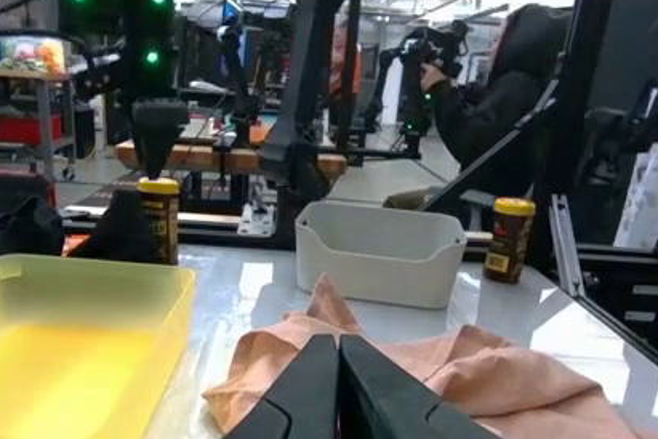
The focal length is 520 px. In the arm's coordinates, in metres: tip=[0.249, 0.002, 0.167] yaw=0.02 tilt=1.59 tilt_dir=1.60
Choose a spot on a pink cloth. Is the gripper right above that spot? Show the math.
Pink cloth: at (530, 399)
Spot straight below the gripper: below the picture
Gap right in the picture ≈ 0.184 m
Gap up in the picture ≈ 0.259 m
Picture right, in the arm's axes = (cos(yaw), sin(yaw)) = (cos(0.02), sin(0.02)) = (1.000, 0.020)
Picture up, in the arm's axes = (-sin(yaw), cos(yaw)) = (-0.020, 1.000)
Move = gap right · picture right + gap up · picture up = 0.184 · (1.000, 0.020) + 0.259 · (-0.020, 1.000) = (0.179, 0.263) m
Target = tip + move = (0.249, 0.002) + (0.179, 0.263) = (0.428, 0.265) m
Distance to move = √(0.179² + 0.263²) = 0.318 m
Lined up (within 0.02 m)? 0.318 ≥ 0.02, so no
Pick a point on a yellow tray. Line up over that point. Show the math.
Yellow tray: at (13, 370)
Spot straight below the gripper: below the picture
Gap right in the picture ≈ -0.235 m
Gap up in the picture ≈ 0.274 m
Picture right, in the arm's axes = (cos(yaw), sin(yaw)) = (cos(0.02), sin(0.02)) = (1.000, 0.020)
Picture up, in the arm's axes = (-sin(yaw), cos(yaw)) = (-0.020, 1.000)
Move = gap right · picture right + gap up · picture up = -0.235 · (1.000, 0.020) + 0.274 · (-0.020, 1.000) = (-0.240, 0.269) m
Target = tip + move = (0.249, 0.002) + (-0.240, 0.269) = (0.009, 0.271) m
Distance to move = √((-0.240)² + 0.269²) = 0.361 m
Lined up to begin with (within 0.02 m)? 0.361 ≥ 0.02, so no
